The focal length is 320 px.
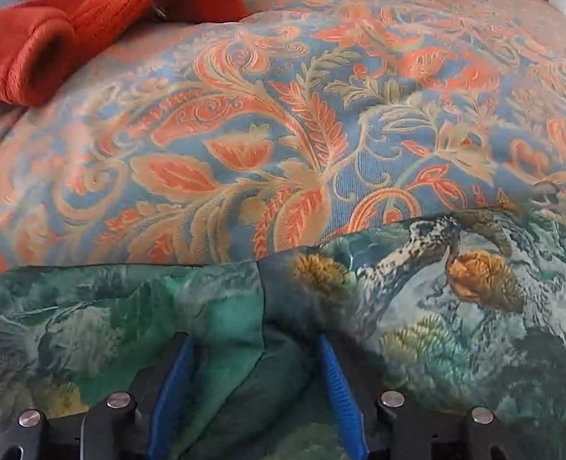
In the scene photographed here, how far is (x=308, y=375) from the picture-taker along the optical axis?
110mm

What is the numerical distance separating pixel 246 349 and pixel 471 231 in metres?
0.113

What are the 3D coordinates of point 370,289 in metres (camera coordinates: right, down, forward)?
(0.036, 0.023, 0.124)

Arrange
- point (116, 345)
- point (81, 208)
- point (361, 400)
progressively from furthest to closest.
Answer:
point (81, 208), point (116, 345), point (361, 400)

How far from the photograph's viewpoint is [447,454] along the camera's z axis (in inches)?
2.43

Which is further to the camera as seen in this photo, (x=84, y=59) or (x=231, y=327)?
(x=84, y=59)

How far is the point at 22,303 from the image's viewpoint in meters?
0.114

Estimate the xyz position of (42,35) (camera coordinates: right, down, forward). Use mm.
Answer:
(-273, -242, 236)

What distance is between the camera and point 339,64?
23.8 centimetres

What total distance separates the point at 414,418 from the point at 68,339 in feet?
0.447

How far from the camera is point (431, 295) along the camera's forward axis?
0.114 metres

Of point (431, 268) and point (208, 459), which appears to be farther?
point (431, 268)

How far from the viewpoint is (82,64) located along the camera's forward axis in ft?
1.022

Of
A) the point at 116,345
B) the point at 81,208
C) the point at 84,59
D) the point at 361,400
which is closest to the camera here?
the point at 361,400

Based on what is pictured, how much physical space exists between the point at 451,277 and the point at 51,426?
15.0cm

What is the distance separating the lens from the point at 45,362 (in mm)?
100

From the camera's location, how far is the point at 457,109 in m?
0.198

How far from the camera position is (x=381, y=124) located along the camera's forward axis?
7.58 inches

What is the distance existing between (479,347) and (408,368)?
0.097 ft

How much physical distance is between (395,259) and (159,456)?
0.368 feet

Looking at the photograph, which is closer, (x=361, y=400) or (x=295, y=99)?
(x=361, y=400)

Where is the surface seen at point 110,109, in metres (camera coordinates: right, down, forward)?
(-0.149, -0.111, 0.234)

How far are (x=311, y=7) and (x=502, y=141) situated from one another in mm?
314
